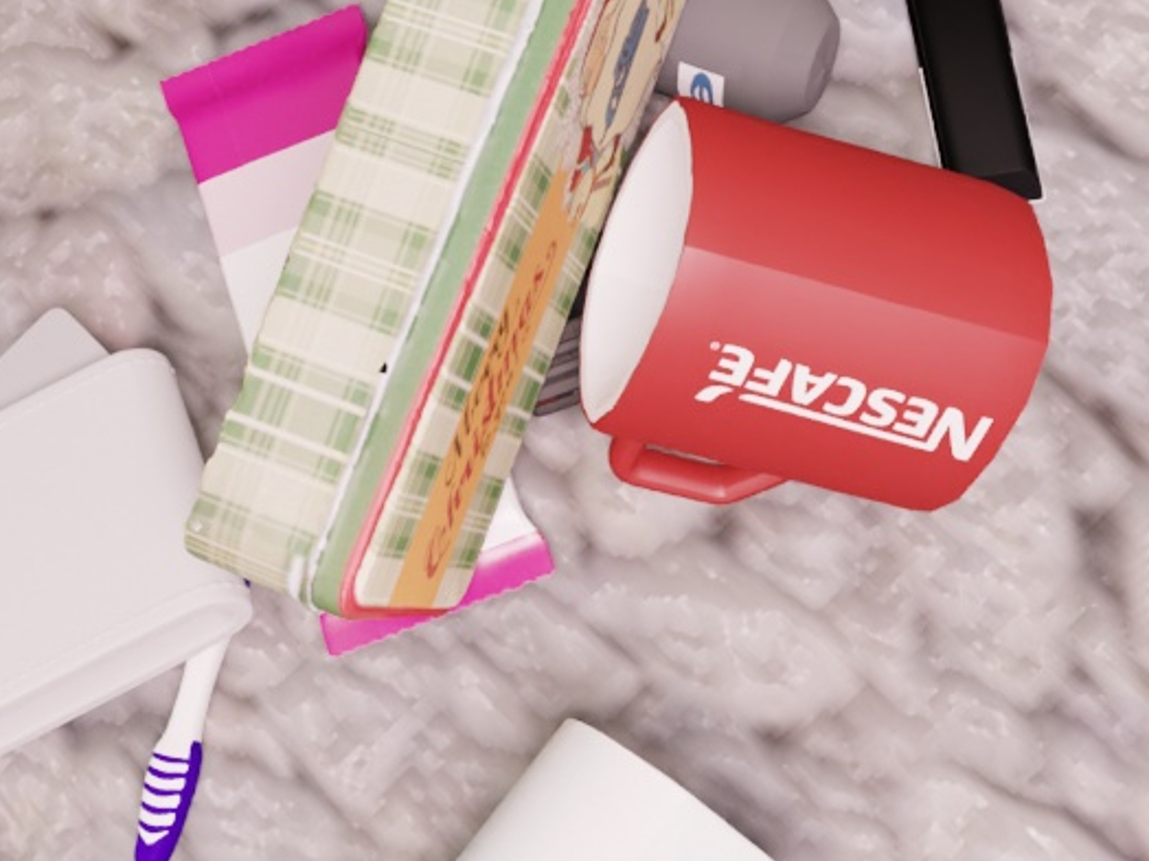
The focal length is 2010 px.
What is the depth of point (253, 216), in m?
0.595
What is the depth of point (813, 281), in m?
0.494
